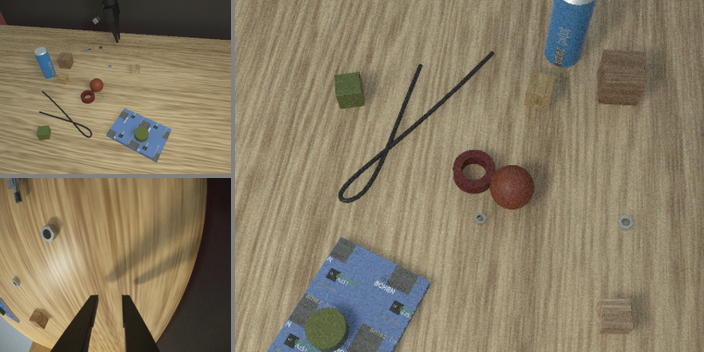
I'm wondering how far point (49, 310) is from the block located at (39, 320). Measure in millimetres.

52 mm

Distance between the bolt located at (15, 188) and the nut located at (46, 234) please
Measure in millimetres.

64 mm

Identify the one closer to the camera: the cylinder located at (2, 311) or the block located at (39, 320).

The block

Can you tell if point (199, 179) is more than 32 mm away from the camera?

Yes

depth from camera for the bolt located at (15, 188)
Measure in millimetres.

63 mm

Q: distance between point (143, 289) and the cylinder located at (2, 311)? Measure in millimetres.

559 mm

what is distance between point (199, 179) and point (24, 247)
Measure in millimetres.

212 mm

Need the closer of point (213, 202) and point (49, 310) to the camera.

Point (213, 202)

